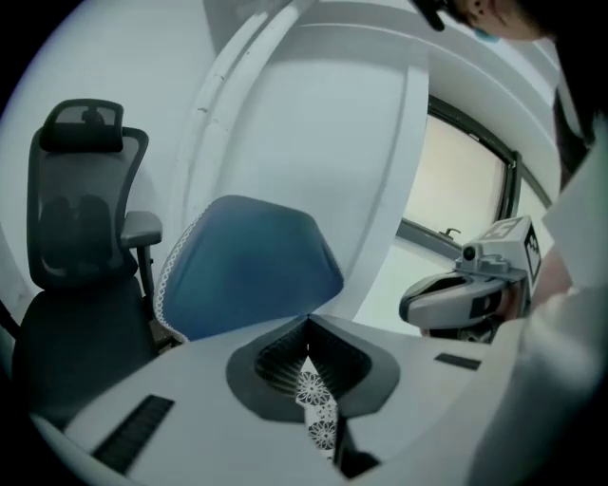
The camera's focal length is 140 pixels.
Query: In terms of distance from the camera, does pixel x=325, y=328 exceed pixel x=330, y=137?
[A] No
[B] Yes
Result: [A]
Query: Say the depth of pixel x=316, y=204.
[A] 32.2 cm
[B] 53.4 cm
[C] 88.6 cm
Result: [B]
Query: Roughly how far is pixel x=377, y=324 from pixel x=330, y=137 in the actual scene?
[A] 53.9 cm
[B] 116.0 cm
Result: [B]
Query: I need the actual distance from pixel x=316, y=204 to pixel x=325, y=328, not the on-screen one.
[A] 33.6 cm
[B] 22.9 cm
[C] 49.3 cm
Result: [C]
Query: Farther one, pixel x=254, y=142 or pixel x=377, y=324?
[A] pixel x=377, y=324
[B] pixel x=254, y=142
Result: [A]
